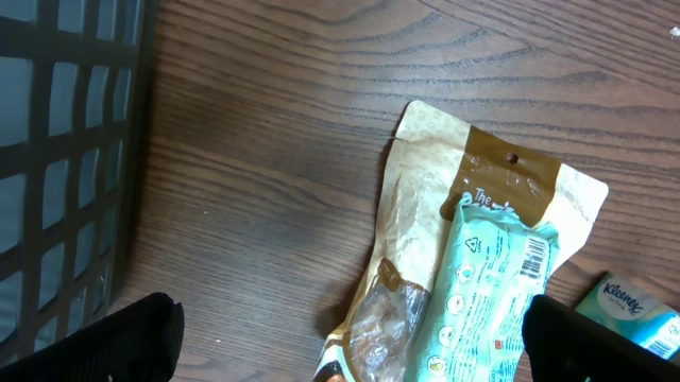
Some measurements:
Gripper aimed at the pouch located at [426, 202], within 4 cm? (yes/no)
no

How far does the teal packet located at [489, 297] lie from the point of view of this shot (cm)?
about 20.6 cm

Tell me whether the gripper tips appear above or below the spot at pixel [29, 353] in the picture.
above

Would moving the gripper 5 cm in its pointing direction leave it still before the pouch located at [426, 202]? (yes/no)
yes

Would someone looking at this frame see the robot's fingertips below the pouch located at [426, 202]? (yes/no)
yes

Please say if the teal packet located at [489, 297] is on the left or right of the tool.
right

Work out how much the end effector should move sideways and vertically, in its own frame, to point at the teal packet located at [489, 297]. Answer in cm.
right by 8.9 cm, then down by 7.6 cm

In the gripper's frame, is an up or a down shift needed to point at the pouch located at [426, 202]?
down

